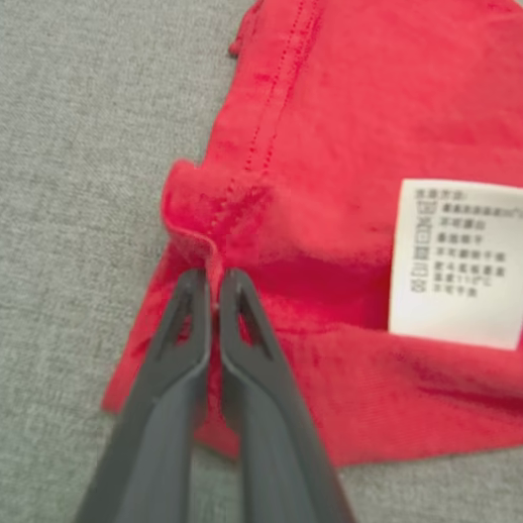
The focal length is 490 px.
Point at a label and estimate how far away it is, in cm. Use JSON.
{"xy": [469, 264], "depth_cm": 9.8}
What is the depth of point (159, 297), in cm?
10.9
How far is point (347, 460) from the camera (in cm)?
9.8
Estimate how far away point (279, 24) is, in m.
0.166
